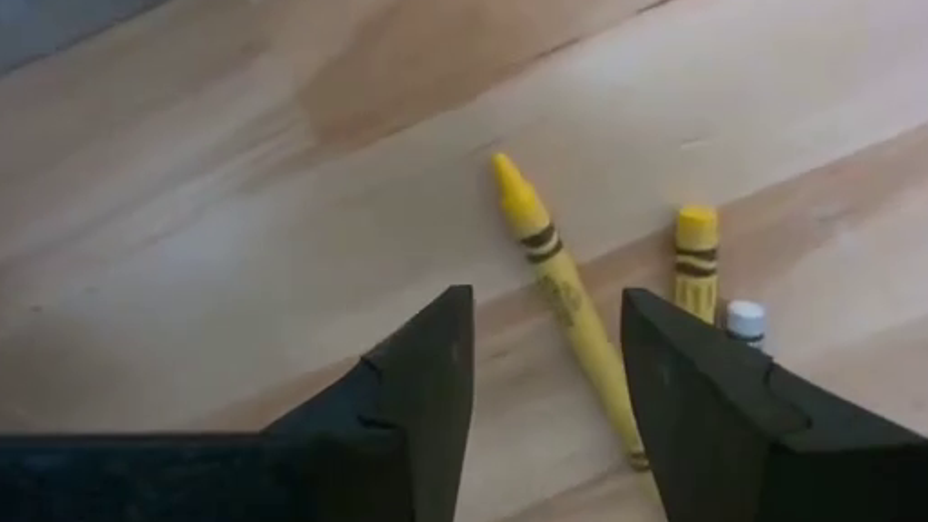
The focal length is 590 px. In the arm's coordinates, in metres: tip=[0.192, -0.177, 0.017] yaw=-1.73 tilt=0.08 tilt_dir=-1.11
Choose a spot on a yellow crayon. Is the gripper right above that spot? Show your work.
Yellow crayon: at (524, 211)
Where the gripper would land: (535, 266)
Error right in the image ≈ -0.002 m
Error up in the image ≈ 0.013 m
Image right, in the arm's axes = (cos(yaw), sin(yaw)) = (cos(-1.73), sin(-1.73)) = (-0.159, -0.987)
Image up, in the arm's axes = (-sin(yaw), cos(yaw)) = (0.987, -0.159)
Move = error right * image right + error up * image up = -0.002 * (-0.159, -0.987) + 0.013 * (0.987, -0.159) = (0.013, 0.000) m
Target = tip + move = (0.192, -0.177) + (0.013, 0.000) = (0.205, -0.177) m
Length of the move = sqrt(0.013^2 + 0.000^2) = 0.013 m
Lined up (within 0.02 m)? 0.013 < 0.02, so yes
